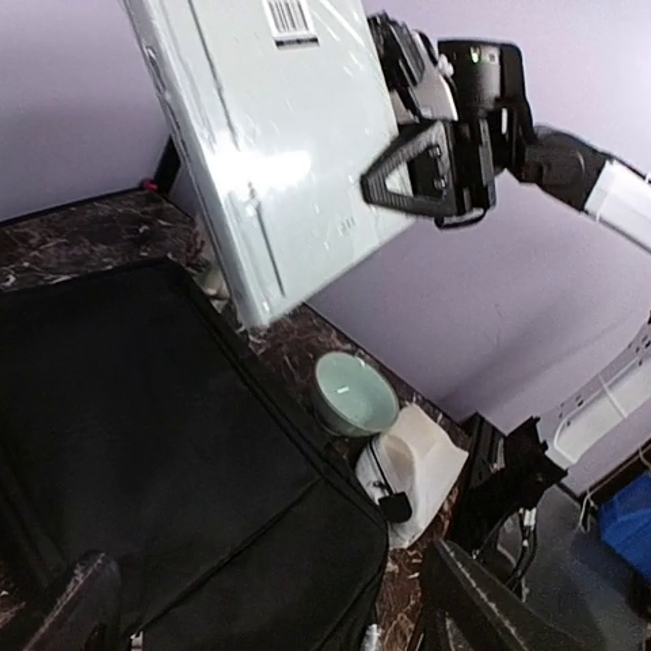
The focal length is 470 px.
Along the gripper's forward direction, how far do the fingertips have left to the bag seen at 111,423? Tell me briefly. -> The approach-axis offset between the TCP and the bag seen at 111,423 is 23.3 centimetres.
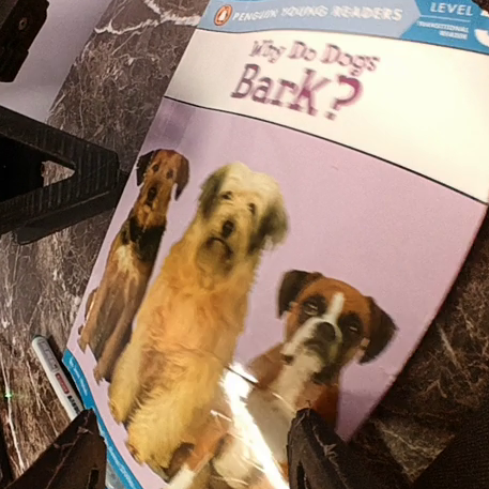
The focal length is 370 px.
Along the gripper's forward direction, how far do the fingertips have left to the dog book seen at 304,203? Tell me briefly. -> The approach-axis offset between the TCP and the dog book seen at 304,203 is 4.4 centimetres.
